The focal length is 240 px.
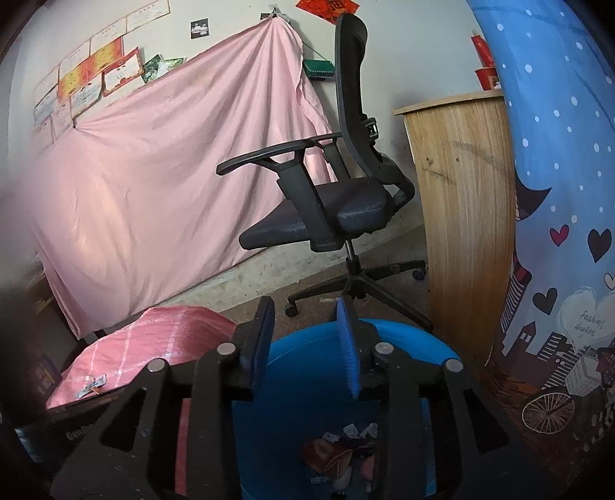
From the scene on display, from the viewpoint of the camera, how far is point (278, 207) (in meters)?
0.828

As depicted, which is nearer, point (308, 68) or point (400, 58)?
point (308, 68)

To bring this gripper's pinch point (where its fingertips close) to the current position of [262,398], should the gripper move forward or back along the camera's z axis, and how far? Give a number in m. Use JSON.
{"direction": "forward", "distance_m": 0.109}

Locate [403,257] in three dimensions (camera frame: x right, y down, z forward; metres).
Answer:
(0.513, 0.064, 1.147)

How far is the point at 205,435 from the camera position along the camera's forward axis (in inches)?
1.57

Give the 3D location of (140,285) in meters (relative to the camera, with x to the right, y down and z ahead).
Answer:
(-0.873, 0.214, 1.029)

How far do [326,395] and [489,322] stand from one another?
44.0 cm

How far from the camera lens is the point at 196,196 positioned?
1006mm

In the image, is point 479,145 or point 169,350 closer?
point 169,350

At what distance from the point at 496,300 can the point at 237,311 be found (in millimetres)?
1166

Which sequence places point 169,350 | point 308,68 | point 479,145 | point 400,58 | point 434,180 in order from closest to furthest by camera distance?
point 169,350, point 479,145, point 434,180, point 308,68, point 400,58

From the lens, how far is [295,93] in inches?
36.82

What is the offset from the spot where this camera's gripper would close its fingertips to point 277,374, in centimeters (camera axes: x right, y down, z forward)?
(-3.4, 12.4, 13.1)

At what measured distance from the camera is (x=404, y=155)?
3.984 ft

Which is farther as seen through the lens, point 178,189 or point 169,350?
point 178,189

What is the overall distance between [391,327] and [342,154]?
3.206 feet

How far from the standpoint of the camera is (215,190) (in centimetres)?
102.1

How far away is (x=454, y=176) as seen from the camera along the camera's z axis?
0.407m

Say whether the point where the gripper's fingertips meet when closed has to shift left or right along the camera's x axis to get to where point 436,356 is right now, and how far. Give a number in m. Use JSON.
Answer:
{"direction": "right", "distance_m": 0.138}

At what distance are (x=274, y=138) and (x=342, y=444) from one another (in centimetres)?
111.3

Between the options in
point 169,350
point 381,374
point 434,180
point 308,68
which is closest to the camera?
point 381,374

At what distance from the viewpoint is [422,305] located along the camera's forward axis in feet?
2.684

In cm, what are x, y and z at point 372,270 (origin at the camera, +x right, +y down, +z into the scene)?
(25.7, 9.7, 86.0)

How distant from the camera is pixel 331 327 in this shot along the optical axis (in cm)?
28.6

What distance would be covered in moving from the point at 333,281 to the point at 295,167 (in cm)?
56.5

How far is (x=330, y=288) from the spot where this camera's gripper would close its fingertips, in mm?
820

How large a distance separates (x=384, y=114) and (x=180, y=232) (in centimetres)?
124.9
